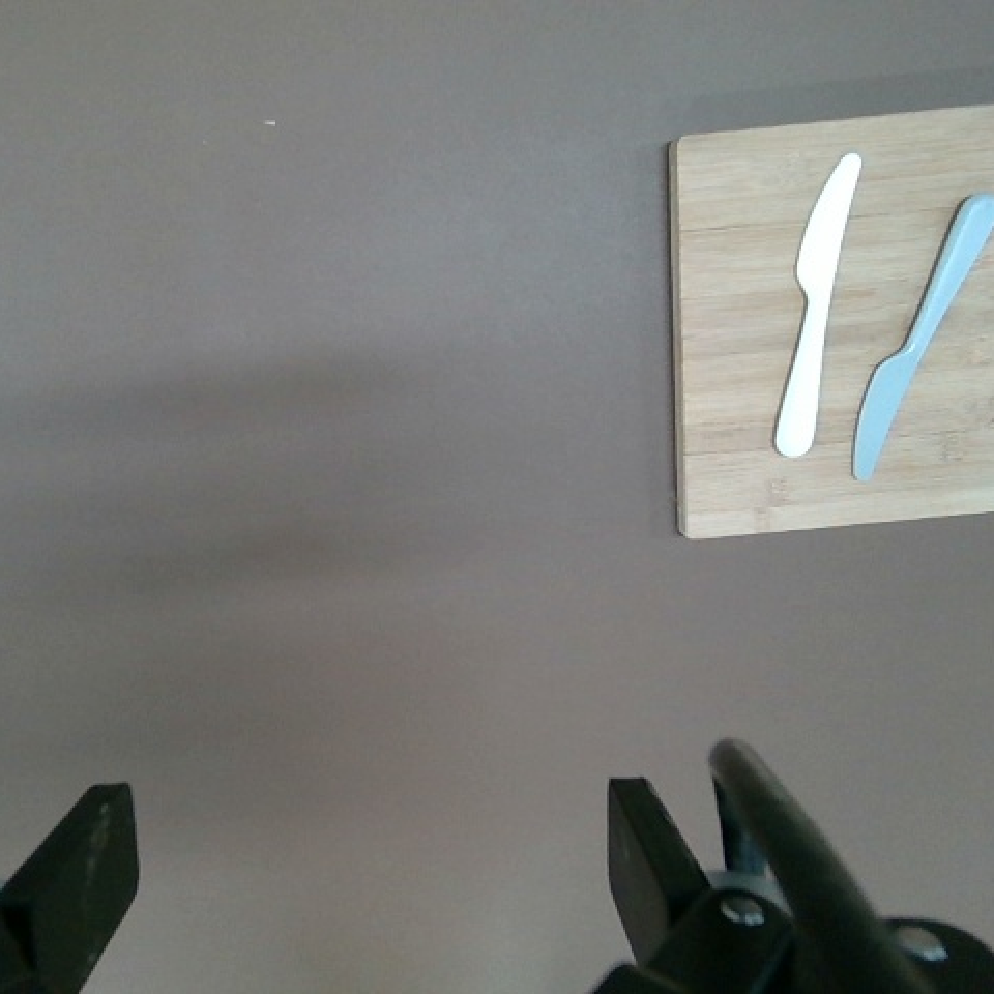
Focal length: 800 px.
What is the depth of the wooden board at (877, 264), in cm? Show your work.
Real span ≈ 24.0 cm
Edges: (874, 117), (884, 520)
Apparent span = sqrt((884 - 874)^2 + (520 - 117)^2) = 403 px
Depth = focal length * real span / apparent span = 800 * 24.0 / 403 = 47.6 cm
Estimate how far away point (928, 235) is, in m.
0.46
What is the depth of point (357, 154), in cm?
46.0
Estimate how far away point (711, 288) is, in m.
0.47
